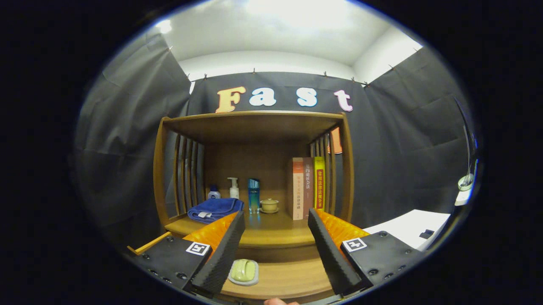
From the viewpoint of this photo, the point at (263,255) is 11.8 in away.
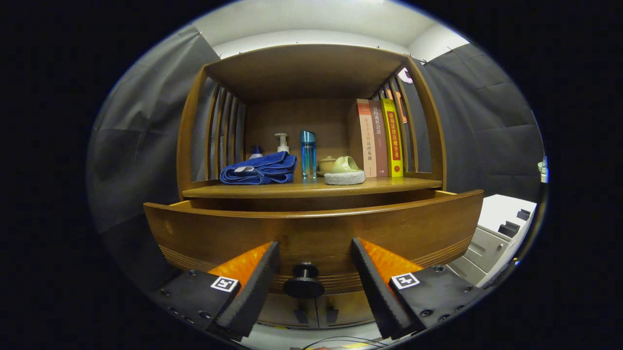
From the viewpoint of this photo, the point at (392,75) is 14.5 in away.
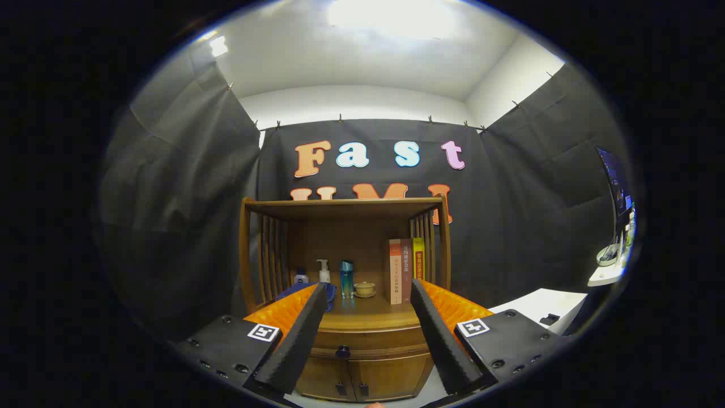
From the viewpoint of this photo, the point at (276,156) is 51.4 in away.
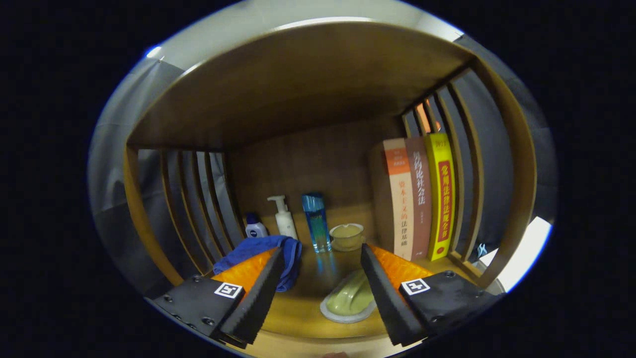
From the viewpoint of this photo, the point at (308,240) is 17.7 in away.
